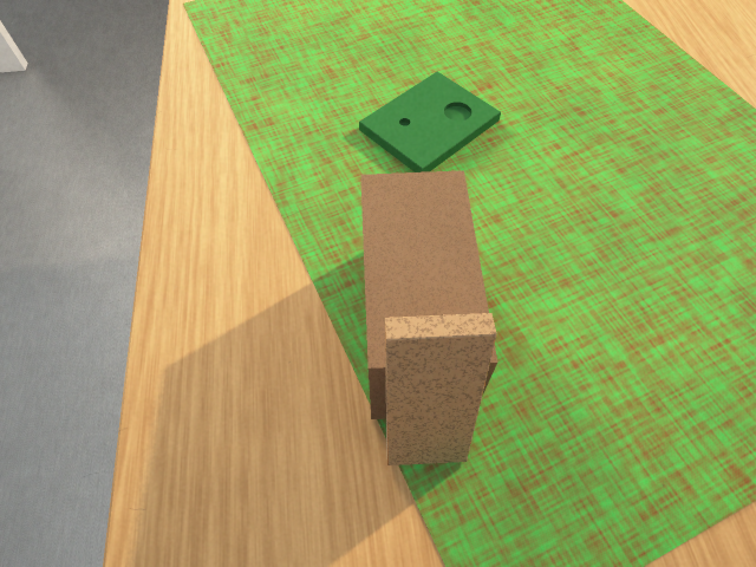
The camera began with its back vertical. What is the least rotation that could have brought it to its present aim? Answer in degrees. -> Around 58 deg.
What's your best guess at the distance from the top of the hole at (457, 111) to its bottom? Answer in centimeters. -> Around 0.4 centimetres.
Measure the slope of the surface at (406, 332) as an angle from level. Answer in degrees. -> Around 10 deg.
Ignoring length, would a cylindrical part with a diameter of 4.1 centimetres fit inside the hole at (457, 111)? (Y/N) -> N.
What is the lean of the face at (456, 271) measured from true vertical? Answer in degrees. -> Around 90 deg.
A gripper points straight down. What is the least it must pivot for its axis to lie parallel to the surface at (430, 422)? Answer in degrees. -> Around 12 deg.
